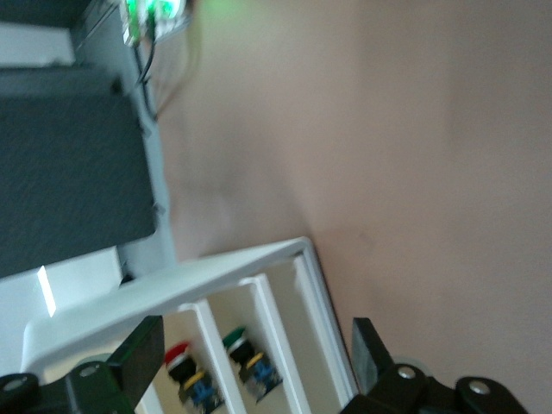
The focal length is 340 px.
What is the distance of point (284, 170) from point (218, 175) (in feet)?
0.525

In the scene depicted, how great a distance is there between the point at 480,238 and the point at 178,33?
1.700 feet

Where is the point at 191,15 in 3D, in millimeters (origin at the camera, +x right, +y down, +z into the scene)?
(-129, -289, 493)

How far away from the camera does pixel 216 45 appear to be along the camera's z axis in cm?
46.4

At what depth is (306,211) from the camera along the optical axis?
1.330 ft

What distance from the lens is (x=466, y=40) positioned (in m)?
0.238

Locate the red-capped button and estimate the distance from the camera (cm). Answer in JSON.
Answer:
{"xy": [183, 370], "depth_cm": 34.2}

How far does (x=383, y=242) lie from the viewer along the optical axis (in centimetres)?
33.2

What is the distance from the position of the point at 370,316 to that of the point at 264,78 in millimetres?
305

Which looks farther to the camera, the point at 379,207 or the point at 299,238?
the point at 299,238

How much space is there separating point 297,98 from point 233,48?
0.447ft

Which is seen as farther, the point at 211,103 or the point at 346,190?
the point at 211,103

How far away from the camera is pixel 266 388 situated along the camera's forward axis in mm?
360

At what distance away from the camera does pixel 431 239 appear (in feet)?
0.959

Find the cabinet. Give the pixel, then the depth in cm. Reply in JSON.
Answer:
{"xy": [260, 268], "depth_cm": 35.3}

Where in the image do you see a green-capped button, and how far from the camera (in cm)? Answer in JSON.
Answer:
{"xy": [248, 357], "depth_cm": 37.6}

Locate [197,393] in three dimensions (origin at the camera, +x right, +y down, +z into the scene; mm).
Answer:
(-81, 181, 329)

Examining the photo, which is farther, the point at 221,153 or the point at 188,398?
the point at 221,153

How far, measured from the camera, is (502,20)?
220 mm

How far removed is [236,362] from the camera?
37.8 centimetres
